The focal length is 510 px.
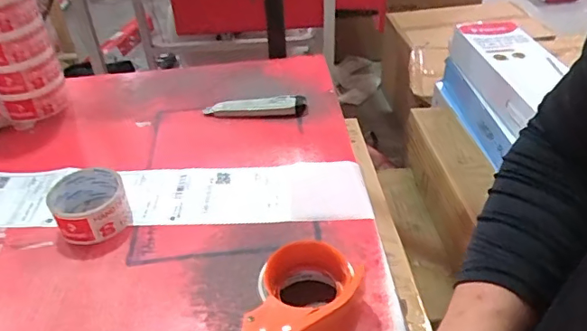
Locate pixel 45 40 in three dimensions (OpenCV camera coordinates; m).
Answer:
(-0.362, -0.183, 0.740)

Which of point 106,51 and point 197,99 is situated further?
point 106,51

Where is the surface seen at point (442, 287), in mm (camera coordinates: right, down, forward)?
(283, 230, 959)

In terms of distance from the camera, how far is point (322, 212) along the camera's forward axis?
61.1 centimetres

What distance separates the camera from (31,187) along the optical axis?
66.7cm

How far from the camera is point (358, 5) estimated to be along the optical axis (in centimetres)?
148.7

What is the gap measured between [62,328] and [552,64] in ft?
3.30

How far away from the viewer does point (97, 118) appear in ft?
2.54

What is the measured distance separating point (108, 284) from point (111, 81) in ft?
1.37

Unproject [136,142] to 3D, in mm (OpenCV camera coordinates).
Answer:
(-224, -33, 725)

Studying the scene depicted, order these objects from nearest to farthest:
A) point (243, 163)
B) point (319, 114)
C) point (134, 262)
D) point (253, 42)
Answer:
point (134, 262) < point (243, 163) < point (319, 114) < point (253, 42)

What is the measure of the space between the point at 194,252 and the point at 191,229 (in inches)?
1.69

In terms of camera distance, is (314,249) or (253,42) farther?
(253,42)

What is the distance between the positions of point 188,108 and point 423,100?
91.7cm

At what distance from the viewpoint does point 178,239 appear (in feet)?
1.92

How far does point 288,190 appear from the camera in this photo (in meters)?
0.64

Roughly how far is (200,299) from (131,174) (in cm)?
23.4

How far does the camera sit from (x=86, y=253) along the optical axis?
57.5cm

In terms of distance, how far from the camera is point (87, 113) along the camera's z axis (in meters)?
0.79

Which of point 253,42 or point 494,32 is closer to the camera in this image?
point 494,32

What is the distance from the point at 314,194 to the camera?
63.2cm

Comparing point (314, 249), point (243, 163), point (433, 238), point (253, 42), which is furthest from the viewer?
point (253, 42)

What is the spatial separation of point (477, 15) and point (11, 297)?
2.41 m
